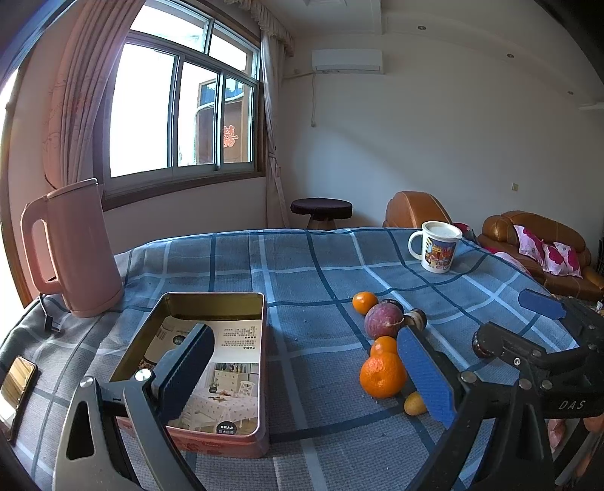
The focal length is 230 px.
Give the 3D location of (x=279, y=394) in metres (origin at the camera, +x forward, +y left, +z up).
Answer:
(0.205, 0.025, -0.135)

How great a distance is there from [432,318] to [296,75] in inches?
114.99

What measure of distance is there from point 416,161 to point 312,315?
249.1 cm

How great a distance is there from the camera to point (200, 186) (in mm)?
1498

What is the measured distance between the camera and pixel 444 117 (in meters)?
1.850

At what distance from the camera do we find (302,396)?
0.203 m

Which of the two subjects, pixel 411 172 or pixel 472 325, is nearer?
pixel 472 325

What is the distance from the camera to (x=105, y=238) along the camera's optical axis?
309 mm

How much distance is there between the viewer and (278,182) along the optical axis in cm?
247.4

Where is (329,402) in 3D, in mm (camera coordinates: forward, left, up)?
(195, -25, -139)

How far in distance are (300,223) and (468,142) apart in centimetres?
221.6

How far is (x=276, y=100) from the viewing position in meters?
2.040

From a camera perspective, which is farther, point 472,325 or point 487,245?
point 487,245

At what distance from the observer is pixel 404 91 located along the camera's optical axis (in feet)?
6.168

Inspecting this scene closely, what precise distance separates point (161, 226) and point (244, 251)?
1070 millimetres

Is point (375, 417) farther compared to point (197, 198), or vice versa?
point (197, 198)

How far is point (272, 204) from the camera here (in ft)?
8.381
